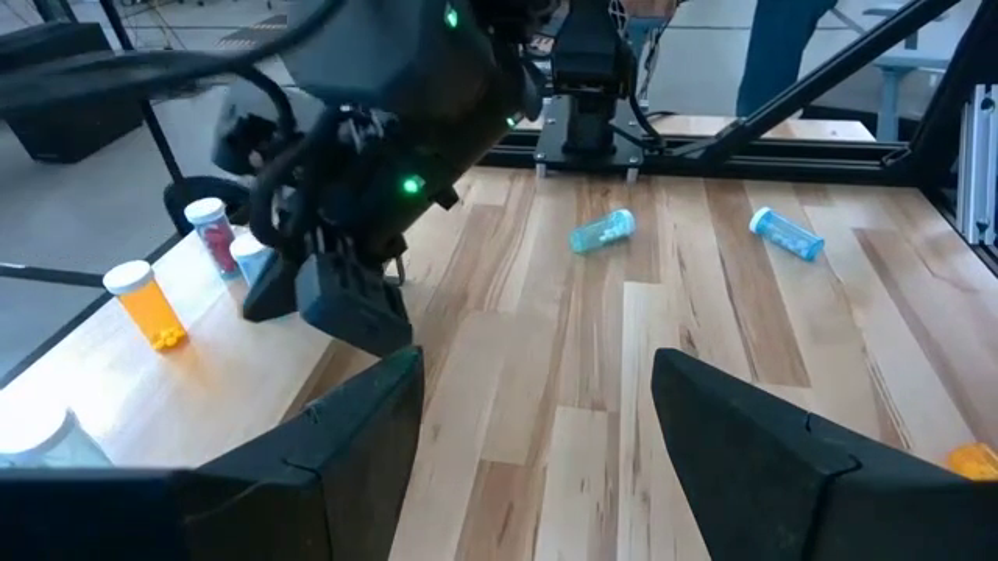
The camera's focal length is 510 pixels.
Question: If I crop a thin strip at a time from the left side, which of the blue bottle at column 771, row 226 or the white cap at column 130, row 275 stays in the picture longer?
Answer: the blue bottle

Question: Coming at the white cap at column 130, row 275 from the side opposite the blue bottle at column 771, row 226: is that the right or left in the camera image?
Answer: left

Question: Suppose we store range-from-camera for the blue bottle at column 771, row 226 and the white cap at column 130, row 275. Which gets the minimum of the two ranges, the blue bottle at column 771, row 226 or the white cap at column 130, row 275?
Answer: the white cap

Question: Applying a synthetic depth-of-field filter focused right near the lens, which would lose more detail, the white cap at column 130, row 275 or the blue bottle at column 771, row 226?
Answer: the blue bottle

